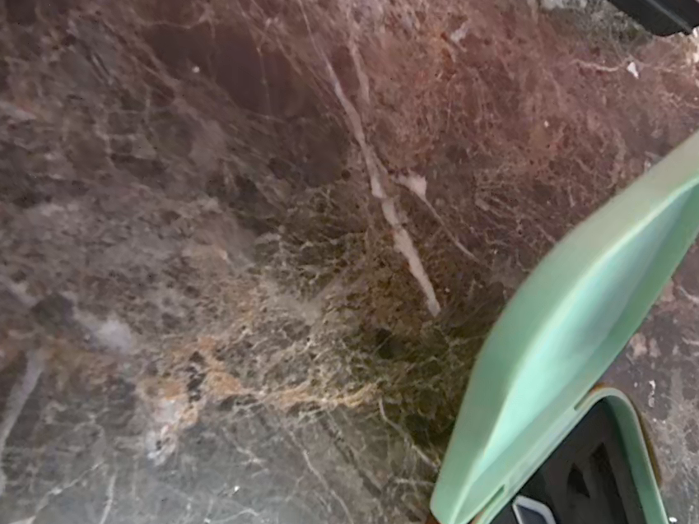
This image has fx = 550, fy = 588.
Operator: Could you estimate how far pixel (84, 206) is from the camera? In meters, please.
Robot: ~0.136 m.
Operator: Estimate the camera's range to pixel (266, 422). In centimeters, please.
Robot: ~15.8 cm.
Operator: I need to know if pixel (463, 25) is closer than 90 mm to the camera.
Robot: No.
